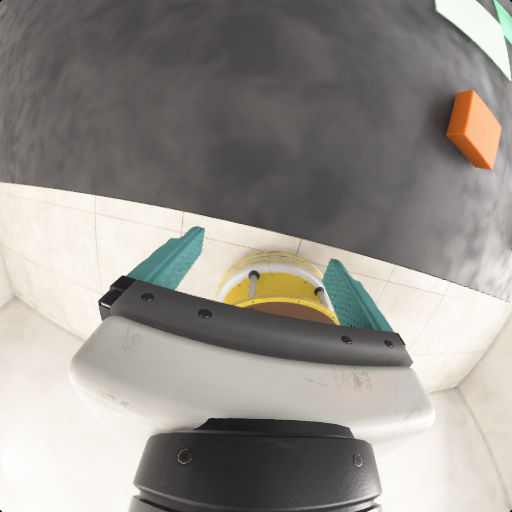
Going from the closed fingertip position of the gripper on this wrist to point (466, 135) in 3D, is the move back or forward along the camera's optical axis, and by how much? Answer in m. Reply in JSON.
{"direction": "back", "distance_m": 0.089}

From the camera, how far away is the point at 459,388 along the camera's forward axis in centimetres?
164.6

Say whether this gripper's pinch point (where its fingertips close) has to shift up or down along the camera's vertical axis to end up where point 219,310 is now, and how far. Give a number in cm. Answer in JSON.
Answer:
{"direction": "down", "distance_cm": 1.9}

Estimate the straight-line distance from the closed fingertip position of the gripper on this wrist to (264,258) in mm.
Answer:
765

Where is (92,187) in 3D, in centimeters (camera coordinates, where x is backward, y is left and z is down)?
(-15.5, 15.2, -6.4)

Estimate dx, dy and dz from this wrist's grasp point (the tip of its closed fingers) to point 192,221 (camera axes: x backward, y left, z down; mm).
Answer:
(-858, 325, -172)

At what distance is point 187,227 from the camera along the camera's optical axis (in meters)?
1.056

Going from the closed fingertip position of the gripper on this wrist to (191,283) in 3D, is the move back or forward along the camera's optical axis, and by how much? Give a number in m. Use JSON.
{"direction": "forward", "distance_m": 0.999}

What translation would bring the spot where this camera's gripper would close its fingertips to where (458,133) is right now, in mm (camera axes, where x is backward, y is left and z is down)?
(83, -159, -101)

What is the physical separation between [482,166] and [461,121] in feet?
0.169

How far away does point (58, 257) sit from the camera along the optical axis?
46.72 inches

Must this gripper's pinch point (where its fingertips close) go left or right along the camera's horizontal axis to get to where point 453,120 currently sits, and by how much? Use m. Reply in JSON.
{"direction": "right", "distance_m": 0.166}

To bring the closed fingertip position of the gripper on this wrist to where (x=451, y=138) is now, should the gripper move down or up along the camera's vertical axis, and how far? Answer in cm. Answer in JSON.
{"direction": "up", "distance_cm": 10.4}

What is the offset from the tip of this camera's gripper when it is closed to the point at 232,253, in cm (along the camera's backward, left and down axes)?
(-91.4, 12.8, -1.2)

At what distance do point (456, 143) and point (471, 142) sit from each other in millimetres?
20

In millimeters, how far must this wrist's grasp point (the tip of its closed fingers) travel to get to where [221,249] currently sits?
928

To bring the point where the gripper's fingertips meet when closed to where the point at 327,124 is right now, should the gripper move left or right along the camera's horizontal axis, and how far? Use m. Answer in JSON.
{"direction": "right", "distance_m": 0.043}

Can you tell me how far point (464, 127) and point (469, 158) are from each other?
0.042 m

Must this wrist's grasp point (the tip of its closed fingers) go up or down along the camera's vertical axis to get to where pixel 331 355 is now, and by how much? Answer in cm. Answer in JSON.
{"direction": "down", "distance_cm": 3.2}

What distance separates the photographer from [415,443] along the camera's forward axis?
1.108 metres
